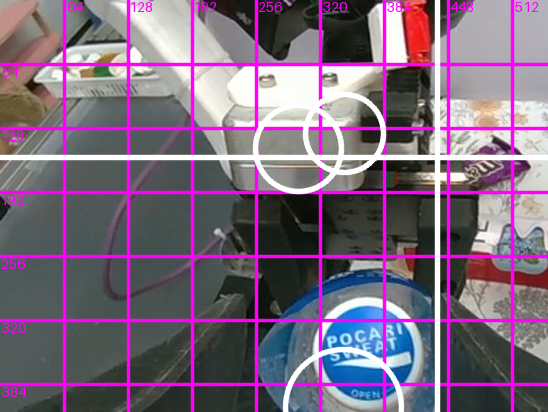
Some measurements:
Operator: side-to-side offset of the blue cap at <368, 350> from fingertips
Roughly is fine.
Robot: right: 8 mm
